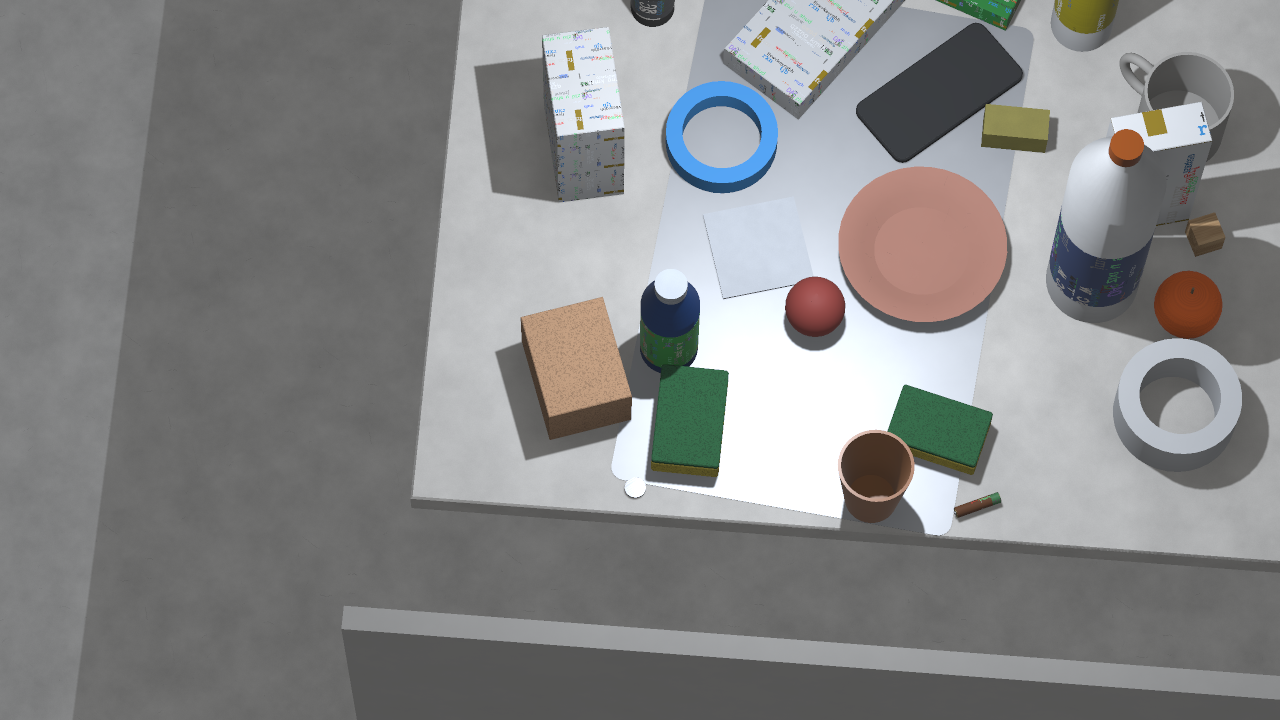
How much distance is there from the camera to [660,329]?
163.92 inches

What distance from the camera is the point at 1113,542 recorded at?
420.5cm

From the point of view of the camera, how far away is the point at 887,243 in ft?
14.140

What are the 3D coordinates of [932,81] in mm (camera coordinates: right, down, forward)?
(282, -268, 4369)

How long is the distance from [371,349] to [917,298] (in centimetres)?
105.0

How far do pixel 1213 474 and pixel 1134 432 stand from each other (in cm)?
9.5

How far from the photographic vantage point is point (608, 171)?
4.277 meters

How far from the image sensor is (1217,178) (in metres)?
4.343

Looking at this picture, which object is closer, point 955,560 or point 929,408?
point 929,408

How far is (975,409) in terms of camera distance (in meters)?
4.224

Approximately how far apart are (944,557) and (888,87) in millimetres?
869

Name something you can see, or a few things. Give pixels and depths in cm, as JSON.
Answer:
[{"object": "box", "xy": [583, 114], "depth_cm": 419.4}]

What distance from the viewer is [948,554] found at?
5.082 m

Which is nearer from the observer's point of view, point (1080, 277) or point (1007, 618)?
point (1080, 277)

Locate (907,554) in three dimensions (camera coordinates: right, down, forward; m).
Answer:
(0.300, 0.218, 5.081)

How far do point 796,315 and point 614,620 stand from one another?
89.4cm

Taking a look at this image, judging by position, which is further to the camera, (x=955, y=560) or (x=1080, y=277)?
(x=955, y=560)

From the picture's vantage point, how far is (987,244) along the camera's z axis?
430.1cm
